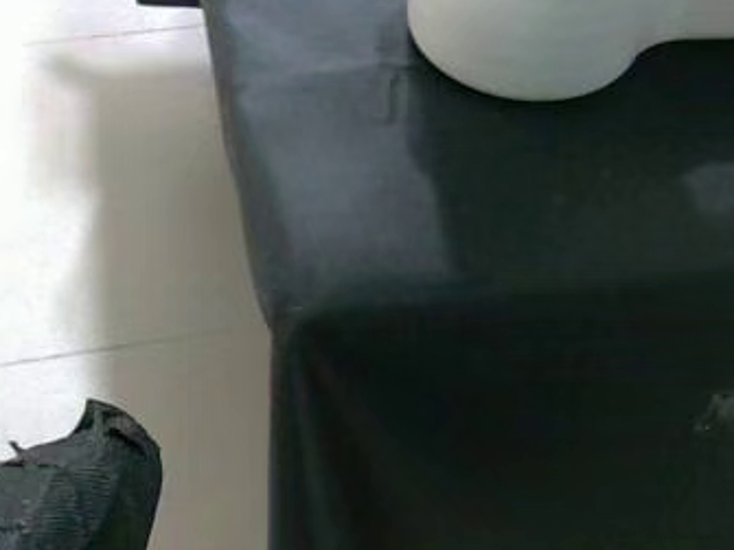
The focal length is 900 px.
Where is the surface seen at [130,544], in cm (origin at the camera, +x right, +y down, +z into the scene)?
(-2.3, 2.7, 8.6)

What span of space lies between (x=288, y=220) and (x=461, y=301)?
5.8 cm

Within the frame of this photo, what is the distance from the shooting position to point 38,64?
3.912ft

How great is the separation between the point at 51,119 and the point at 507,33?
0.971m

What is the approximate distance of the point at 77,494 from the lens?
0.079 meters

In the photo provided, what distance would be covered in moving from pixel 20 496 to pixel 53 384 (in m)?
0.880

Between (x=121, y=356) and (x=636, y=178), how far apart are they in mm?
742

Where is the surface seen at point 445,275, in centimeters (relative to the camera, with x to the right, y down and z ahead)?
(2.3, 0.0, 25.8)

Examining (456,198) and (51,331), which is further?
(51,331)

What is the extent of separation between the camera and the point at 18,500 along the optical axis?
7.5 cm

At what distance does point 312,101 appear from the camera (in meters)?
0.303

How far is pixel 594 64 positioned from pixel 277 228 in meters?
0.110

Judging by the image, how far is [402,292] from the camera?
0.256 meters

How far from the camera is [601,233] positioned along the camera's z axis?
0.870ft

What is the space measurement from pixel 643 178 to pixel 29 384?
0.770 meters

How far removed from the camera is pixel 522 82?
28.5 centimetres

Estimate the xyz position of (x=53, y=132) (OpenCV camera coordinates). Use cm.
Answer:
(-38.4, -17.3, 111.7)

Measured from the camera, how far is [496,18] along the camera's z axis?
27.0 cm

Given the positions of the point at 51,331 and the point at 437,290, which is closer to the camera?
the point at 437,290

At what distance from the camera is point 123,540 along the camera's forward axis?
0.085m
